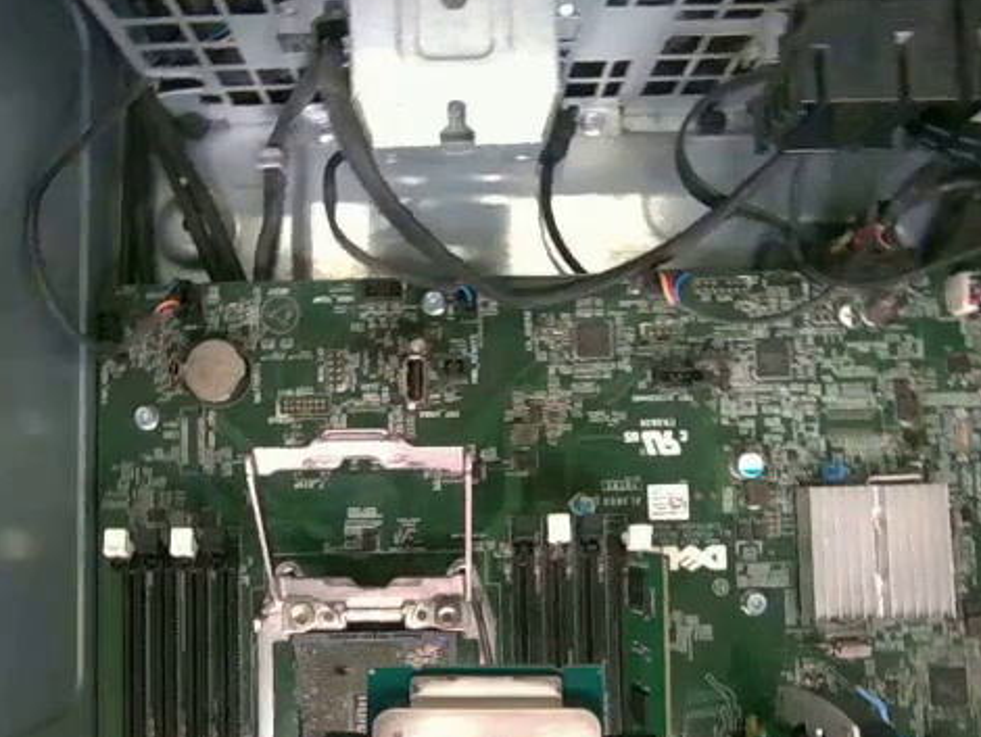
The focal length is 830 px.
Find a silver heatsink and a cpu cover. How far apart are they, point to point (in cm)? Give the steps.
Silver heatsink: at (879, 554), depth ≈ 25.4 cm
Cpu cover: at (360, 502), depth ≈ 26.7 cm
Gap across the image ≈ 16.2 cm
Depth gap = 26.7 - 25.4 = 1.3 cm
Total distance = sqrt(gap across the image^2 + depth gap^2) = sqrt(16.2^2 + 1.3^2) = 16.3 cm
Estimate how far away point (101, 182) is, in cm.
27.5
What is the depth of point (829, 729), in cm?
20.8
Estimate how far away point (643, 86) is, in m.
0.273
